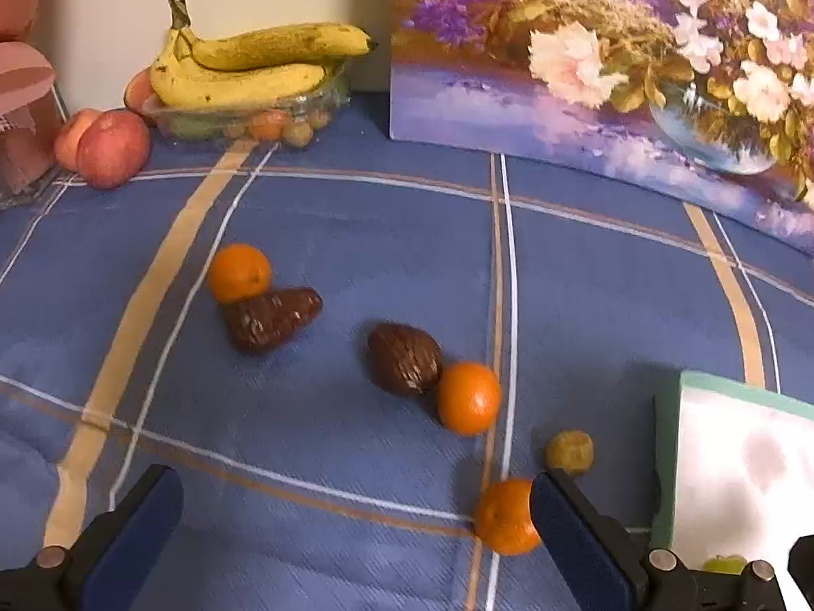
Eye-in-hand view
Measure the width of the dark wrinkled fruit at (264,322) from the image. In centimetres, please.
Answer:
2.9
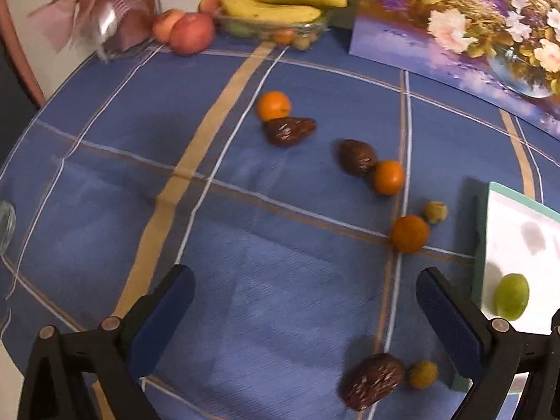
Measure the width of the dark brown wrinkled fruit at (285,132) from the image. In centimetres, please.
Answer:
3.1
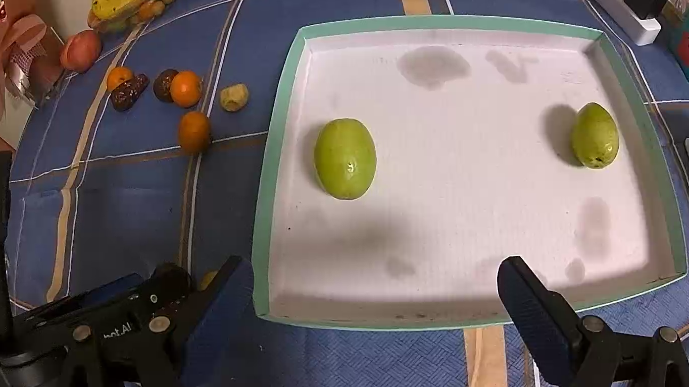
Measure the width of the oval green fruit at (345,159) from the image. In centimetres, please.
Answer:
3.7
